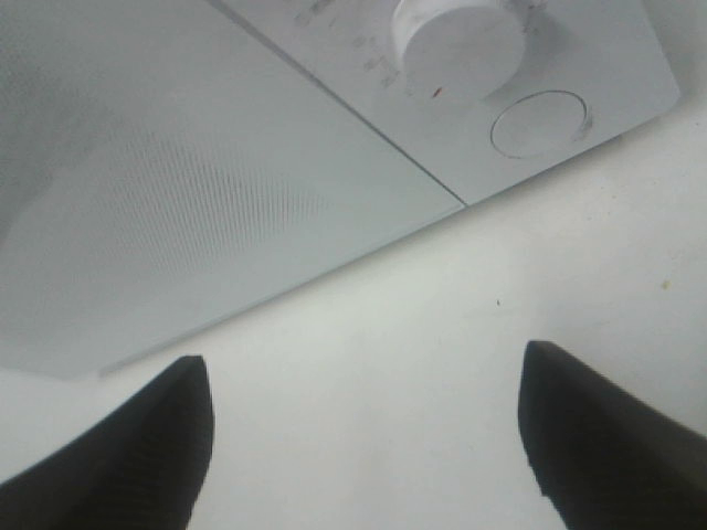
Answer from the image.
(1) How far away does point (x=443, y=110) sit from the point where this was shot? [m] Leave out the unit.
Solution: 0.197
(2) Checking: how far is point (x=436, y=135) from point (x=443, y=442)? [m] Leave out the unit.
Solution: 0.126
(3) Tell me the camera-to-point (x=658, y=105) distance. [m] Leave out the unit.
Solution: 0.204
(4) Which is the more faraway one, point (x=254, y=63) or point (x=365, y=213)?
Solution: point (x=365, y=213)
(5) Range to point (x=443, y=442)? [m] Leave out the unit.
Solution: 0.231
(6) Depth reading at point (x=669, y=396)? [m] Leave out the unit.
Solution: 0.190
